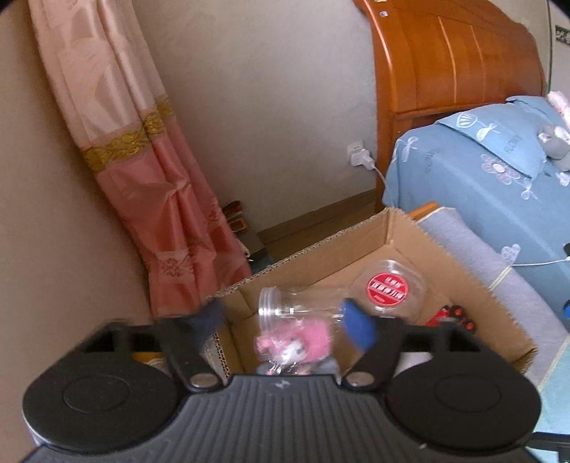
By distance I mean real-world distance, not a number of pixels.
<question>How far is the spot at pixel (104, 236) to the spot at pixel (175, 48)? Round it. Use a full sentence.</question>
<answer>Between the spot at pixel (104, 236) and the spot at pixel (175, 48), the distance is 57 centimeters.</answer>
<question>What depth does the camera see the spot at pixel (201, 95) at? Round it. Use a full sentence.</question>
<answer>The range from the camera to the spot at pixel (201, 95) is 71 centimeters.</answer>
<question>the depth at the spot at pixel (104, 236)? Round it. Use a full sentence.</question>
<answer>From the lens, the spot at pixel (104, 236) is about 49 centimeters away.</answer>
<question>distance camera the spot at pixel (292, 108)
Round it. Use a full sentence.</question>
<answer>The spot at pixel (292, 108) has a depth from the camera of 85 centimeters.</answer>
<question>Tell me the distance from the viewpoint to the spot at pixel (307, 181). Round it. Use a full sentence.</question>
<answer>Judging by eye, the spot at pixel (307, 181) is 107 centimeters from the camera.</answer>
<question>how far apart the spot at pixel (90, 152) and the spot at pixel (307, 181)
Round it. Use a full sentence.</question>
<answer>The distance from the spot at pixel (90, 152) to the spot at pixel (307, 181) is 83 centimeters.</answer>
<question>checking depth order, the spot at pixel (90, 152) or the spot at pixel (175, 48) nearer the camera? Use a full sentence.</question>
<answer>Of the spot at pixel (90, 152) and the spot at pixel (175, 48), the shallower in depth is the spot at pixel (90, 152).</answer>
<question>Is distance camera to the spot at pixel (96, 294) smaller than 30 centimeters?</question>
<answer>nope</answer>
